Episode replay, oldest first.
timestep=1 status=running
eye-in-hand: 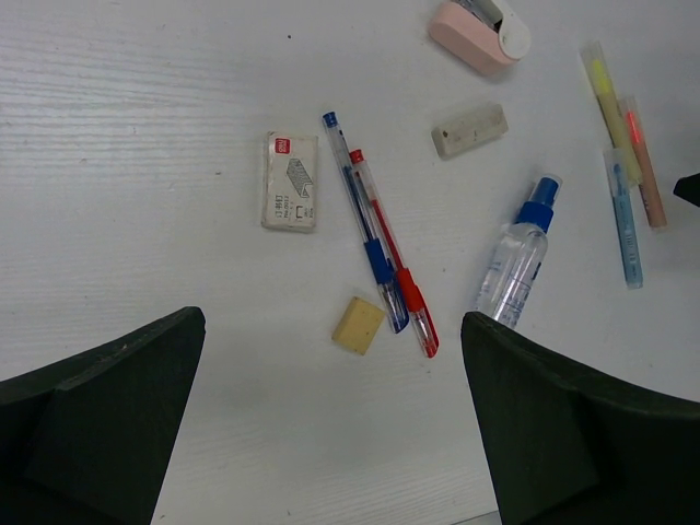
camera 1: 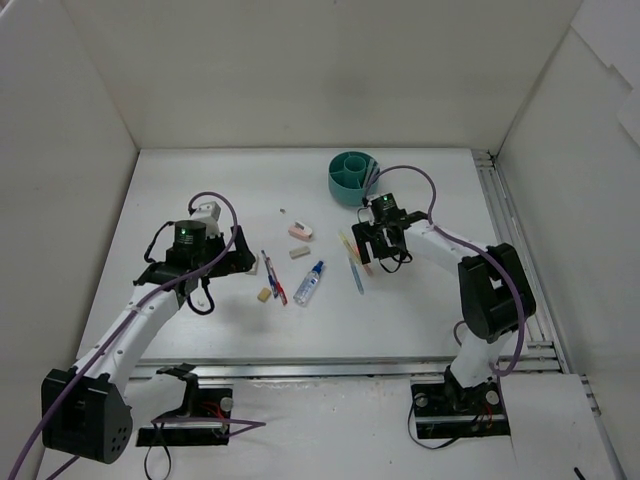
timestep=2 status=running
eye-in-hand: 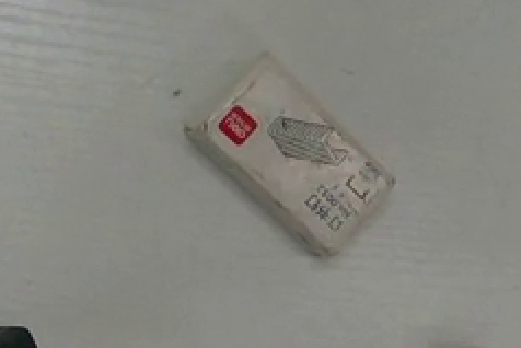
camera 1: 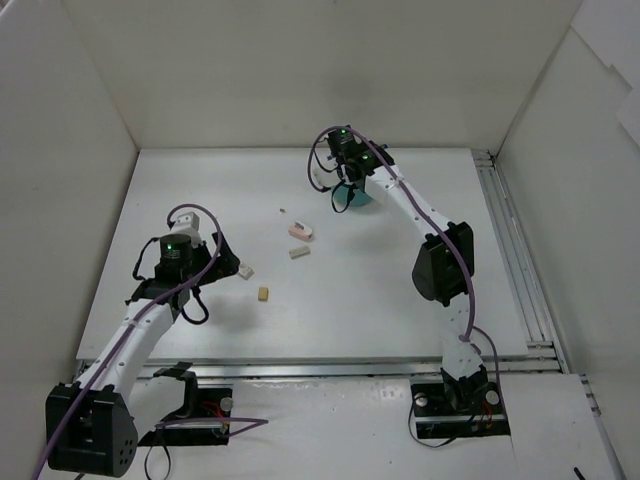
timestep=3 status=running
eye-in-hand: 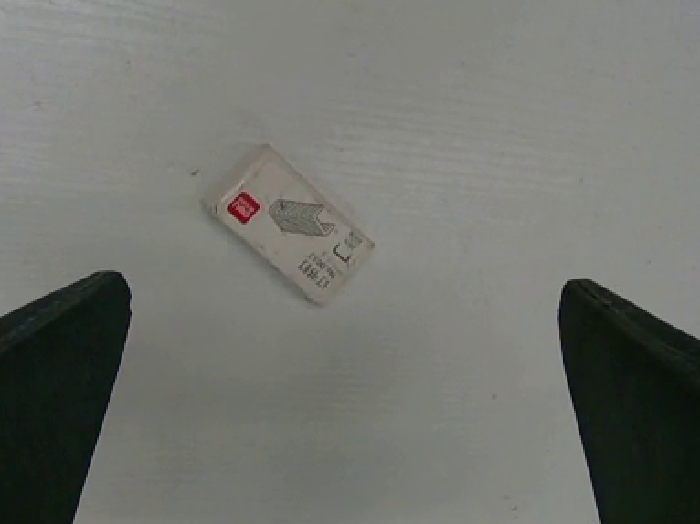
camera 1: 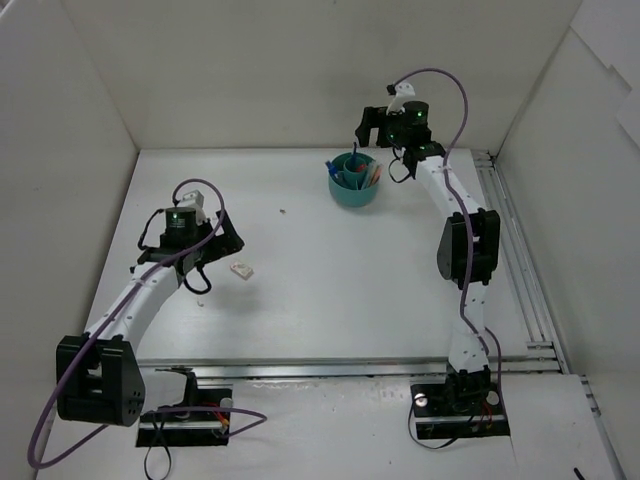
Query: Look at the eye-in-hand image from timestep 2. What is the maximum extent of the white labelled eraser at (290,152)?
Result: 51mm.
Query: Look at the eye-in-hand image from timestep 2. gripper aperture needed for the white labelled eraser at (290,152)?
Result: 31mm.
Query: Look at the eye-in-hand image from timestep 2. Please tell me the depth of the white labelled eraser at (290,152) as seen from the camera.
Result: 239mm.
